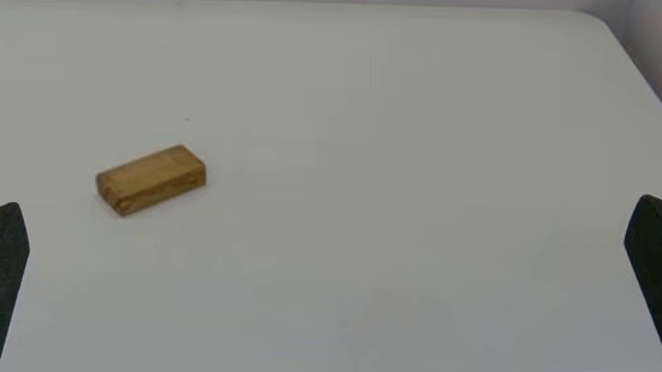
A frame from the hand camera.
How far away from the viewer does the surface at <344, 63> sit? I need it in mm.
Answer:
658mm
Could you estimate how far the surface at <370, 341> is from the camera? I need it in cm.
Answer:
42.1cm
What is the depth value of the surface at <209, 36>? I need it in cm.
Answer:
66.8cm
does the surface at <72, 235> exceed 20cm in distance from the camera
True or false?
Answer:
true
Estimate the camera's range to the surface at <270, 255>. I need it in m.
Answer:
0.463m
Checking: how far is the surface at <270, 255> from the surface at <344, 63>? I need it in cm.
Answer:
24.4cm
